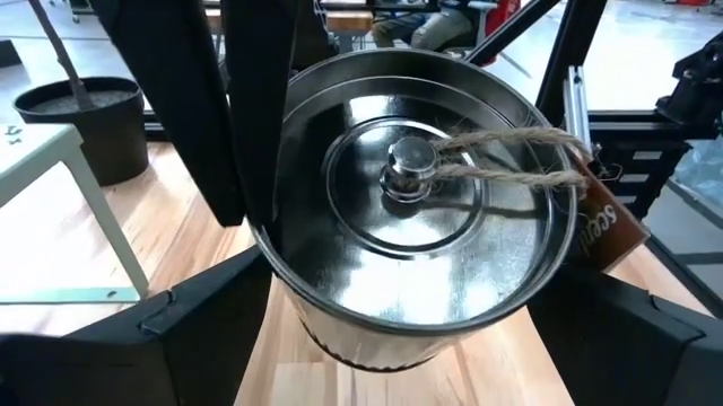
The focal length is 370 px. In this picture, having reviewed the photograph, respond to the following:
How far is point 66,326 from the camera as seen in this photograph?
0.929 feet

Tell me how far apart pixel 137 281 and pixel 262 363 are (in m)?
0.13

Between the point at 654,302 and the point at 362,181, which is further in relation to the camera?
the point at 362,181

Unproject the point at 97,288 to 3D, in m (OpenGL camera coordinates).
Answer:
(-0.232, -0.071, -0.314)

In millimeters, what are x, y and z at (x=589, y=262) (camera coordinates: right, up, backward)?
(54, -14, -88)

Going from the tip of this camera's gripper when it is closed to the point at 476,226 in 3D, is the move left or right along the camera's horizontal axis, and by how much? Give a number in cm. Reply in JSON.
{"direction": "right", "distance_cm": 2.0}

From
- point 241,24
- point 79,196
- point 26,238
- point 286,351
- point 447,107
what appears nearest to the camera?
point 241,24

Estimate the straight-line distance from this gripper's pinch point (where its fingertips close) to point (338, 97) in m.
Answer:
0.06

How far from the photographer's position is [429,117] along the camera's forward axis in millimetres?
120

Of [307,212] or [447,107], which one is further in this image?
[447,107]

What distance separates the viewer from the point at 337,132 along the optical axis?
11.3cm

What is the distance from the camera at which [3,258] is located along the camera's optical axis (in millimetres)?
340

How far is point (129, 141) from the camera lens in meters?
0.45

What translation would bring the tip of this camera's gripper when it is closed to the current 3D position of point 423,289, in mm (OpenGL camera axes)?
(4, -1, 21)

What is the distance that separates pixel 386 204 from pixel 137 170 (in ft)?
1.56

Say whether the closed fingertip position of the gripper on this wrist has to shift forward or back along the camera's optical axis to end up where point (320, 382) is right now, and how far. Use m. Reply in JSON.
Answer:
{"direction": "forward", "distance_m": 0.145}

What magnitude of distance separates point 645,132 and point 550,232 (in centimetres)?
65.7

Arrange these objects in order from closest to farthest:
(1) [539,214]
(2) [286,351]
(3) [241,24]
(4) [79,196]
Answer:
(3) [241,24] → (1) [539,214] → (2) [286,351] → (4) [79,196]

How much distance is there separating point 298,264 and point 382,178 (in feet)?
0.11

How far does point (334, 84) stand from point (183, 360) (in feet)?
0.29

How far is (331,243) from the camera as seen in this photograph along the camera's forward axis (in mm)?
95

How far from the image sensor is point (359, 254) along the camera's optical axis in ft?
0.31

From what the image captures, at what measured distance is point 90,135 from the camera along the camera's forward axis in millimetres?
419

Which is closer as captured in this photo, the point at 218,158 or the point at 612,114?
the point at 218,158

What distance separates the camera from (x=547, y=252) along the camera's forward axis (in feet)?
0.29

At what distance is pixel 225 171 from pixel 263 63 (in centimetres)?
2.1

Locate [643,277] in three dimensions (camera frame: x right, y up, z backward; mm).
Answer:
(268, -69, -349)
